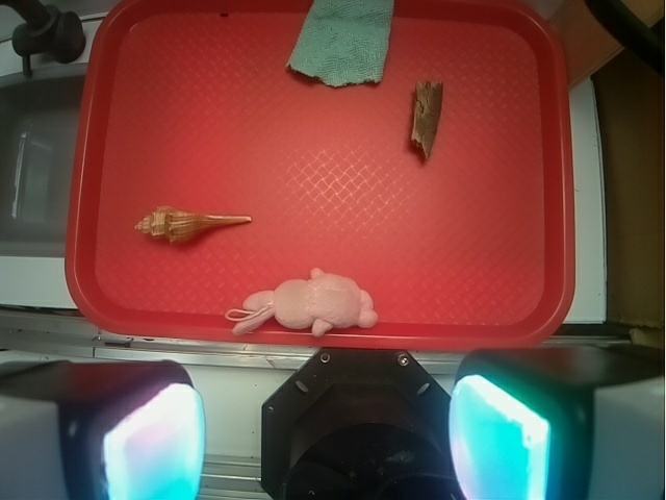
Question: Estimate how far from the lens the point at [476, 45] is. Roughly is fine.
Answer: Approximately 11 in.

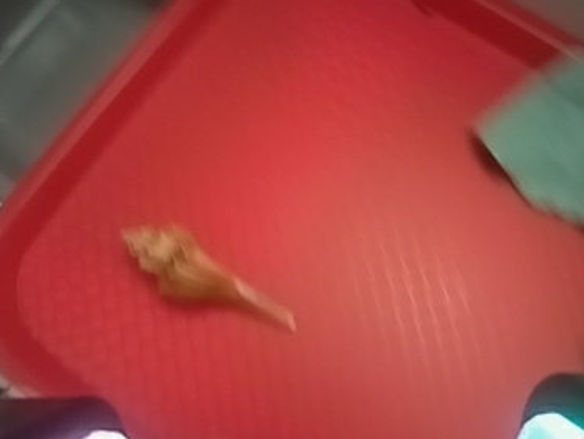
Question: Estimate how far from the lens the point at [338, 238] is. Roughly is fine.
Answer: Approximately 10 in.

